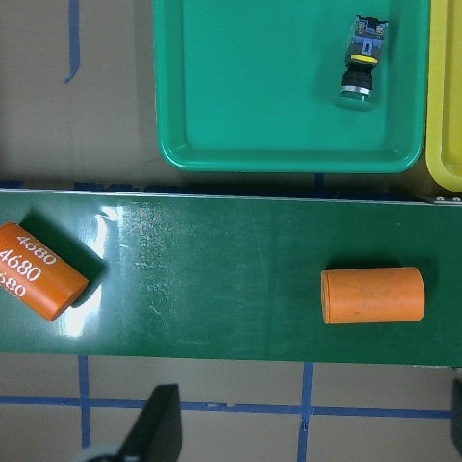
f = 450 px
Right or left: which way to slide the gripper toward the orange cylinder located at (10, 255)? left
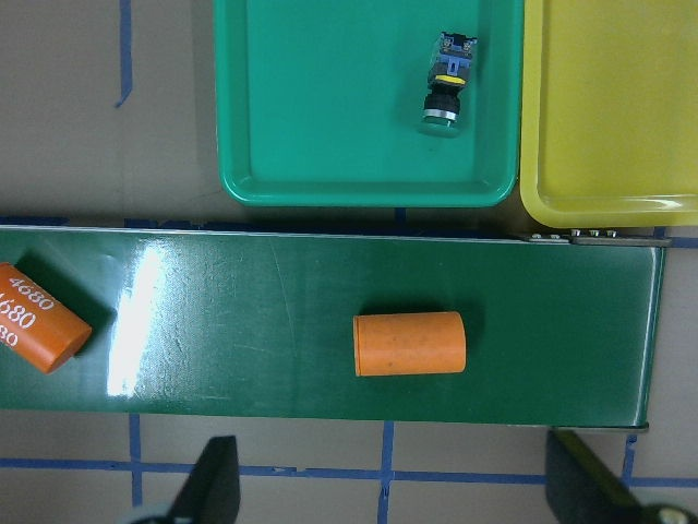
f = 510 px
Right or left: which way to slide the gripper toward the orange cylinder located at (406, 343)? right
